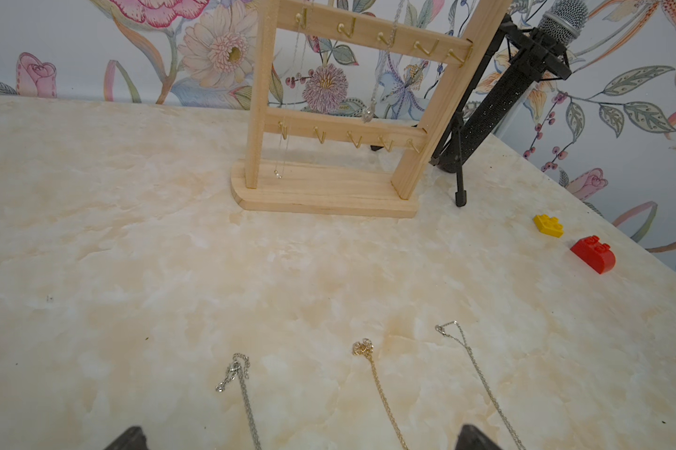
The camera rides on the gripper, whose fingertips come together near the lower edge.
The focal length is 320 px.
Hey, is the hand aimed at the light wooden jewelry display stand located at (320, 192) to within about 4 centimetres?
=> yes
find the forward offset of the light wooden jewelry display stand from the fingertips along the tool axis
I need it in centimetres. Leave out the unit.
=> 33.0
